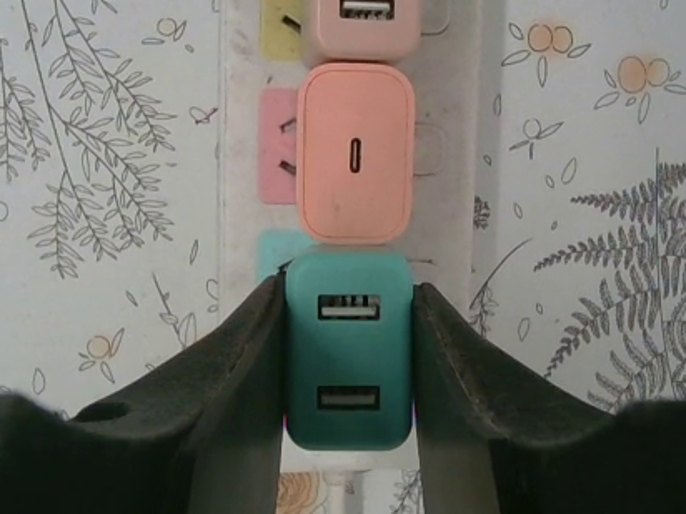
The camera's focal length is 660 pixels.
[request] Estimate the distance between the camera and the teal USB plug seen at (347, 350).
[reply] around 14.2 centimetres
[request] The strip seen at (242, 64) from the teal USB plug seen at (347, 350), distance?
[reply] around 11.3 centimetres
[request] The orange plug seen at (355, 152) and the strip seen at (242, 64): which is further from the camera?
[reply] the strip
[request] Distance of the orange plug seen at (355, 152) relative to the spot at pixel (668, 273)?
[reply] around 15.6 centimetres
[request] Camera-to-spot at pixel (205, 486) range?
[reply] around 6.5 centimetres
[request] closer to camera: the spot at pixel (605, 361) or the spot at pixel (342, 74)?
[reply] the spot at pixel (342, 74)
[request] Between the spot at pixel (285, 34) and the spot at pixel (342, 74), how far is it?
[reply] around 6.0 centimetres
